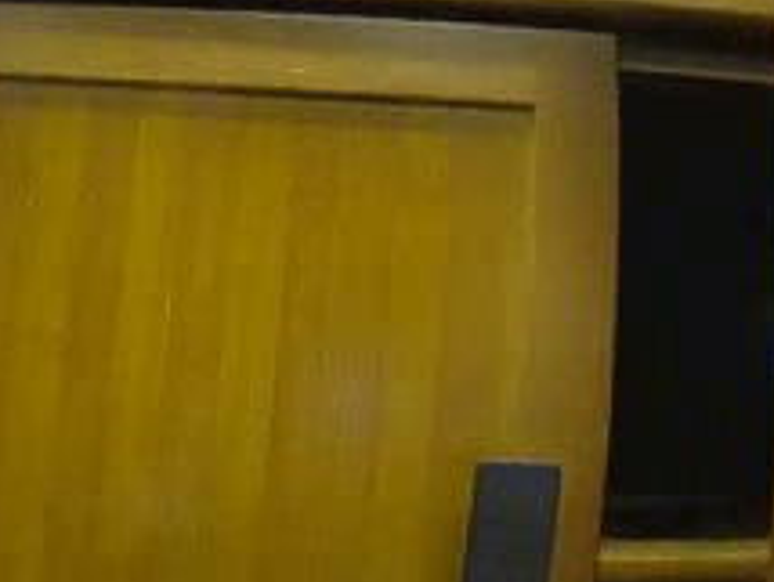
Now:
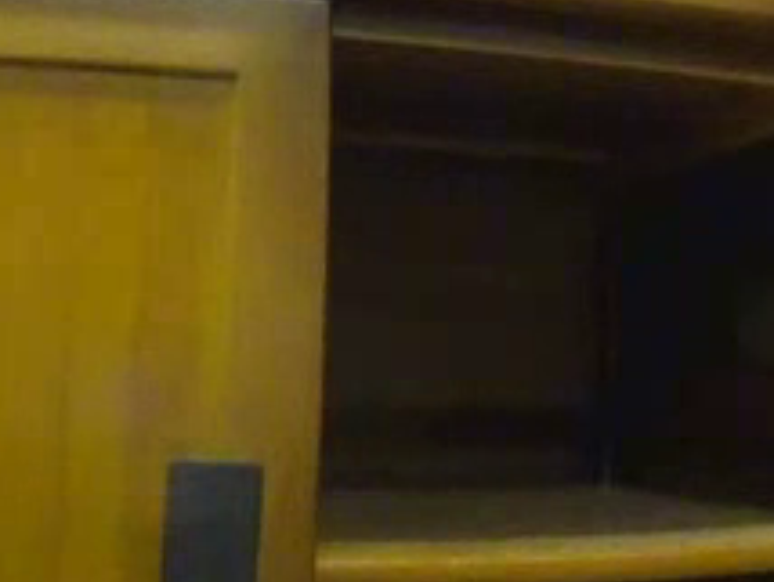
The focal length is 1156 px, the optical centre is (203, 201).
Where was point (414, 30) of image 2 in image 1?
[694, 62]
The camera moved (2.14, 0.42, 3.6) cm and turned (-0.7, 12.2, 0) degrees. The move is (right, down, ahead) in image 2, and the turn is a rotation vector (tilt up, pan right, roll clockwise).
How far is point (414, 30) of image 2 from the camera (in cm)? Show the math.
Match in image 1: (694, 62)
Lens distortion: too large to triangulate
Depth by eye ≈ 42.8 cm
